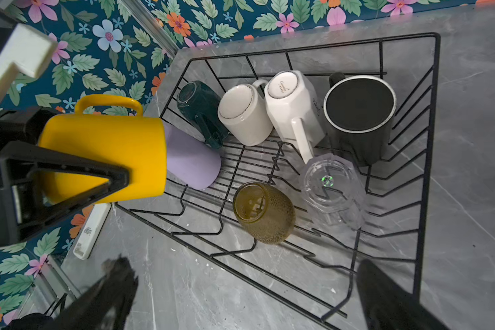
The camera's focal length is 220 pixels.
Prompt: If the end effector travels 180 millimetres straight along where it's pointed, does it stop short of the yellow mug at pixel [106, 151]?
Response: No.

Prompt: Looking at the gripper, is the yellow mug at pixel [106, 151] off to its left or its right?
Response: Left.

